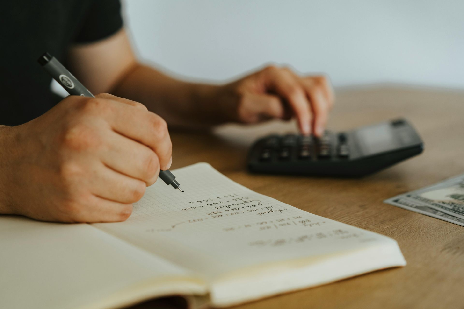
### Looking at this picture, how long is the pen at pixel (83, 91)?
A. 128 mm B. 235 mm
A

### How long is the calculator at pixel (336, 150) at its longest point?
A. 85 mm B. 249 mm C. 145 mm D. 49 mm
C

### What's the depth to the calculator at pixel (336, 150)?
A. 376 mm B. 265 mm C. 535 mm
C

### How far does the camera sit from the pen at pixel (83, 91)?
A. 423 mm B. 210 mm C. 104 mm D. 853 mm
A

